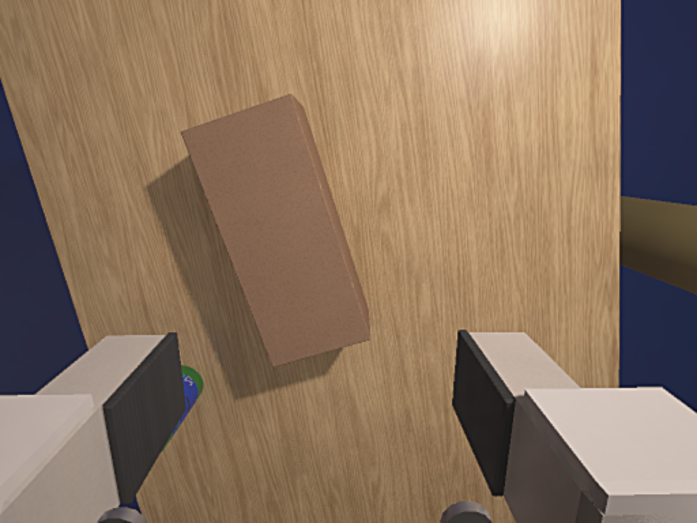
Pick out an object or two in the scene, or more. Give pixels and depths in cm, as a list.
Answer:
- box (281,229): 31.4 cm

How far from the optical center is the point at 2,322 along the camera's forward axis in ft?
3.62

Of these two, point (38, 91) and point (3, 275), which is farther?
point (3, 275)

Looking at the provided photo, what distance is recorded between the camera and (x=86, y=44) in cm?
35.4

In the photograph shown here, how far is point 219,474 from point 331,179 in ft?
1.14

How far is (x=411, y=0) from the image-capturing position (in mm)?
341

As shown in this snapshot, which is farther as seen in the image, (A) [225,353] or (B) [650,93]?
(B) [650,93]

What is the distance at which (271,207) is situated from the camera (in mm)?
311

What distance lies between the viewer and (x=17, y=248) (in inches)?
41.43

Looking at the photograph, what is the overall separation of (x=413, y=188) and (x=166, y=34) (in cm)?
25.1

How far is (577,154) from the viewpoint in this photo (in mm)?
367

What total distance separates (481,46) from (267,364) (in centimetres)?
35.6

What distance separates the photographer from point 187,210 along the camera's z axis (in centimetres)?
38.6

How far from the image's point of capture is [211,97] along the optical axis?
1.187 ft

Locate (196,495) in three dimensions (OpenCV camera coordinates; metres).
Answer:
(-0.171, 0.263, 0.463)

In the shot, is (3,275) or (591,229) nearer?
(591,229)

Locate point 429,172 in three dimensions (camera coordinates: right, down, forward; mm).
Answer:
(74, -81, 373)

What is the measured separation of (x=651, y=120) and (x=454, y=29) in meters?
0.87
